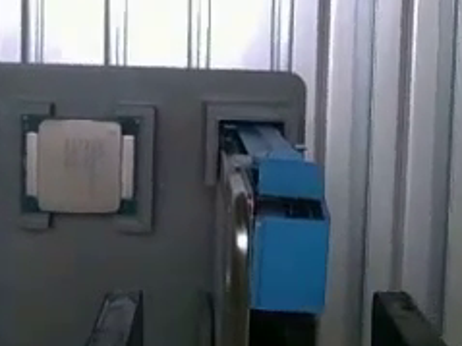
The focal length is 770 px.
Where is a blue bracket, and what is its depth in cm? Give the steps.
Position in the image: (292, 219)
Endpoints: (254, 222), (327, 214)
Size in pixels = sqrt((327 - 254)**2 + (222 - 214)**2) = 73 px
Actual size ~ 2.1 cm
Distance from the camera = focal length * actual size / size in pixels = 770 * 2.1 / 73 = 22.2 cm
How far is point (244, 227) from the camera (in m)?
0.219
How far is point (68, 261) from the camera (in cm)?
36.1
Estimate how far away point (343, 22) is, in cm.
36.3
